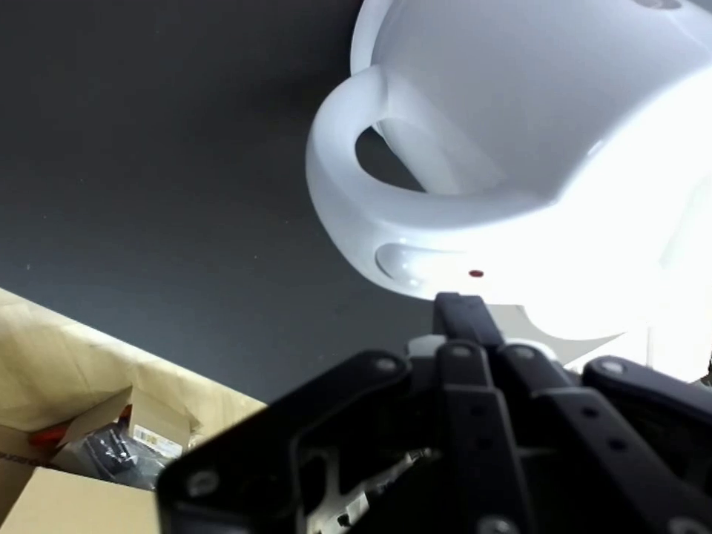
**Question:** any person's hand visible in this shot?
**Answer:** no, no hand in view

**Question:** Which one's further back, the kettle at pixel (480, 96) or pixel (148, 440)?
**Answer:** pixel (148, 440)

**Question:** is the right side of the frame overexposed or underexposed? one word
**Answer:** overexposed

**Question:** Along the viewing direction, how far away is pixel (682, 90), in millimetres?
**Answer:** roughly 155 mm

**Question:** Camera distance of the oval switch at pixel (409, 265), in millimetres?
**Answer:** roughly 181 mm

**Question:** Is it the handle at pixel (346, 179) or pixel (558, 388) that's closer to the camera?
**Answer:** pixel (558, 388)

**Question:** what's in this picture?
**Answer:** A black gripper in front of a glossy white kettle-like appliance with a looped handle on a dark surface, with cardboard boxes past a wooden edge at the lower left.

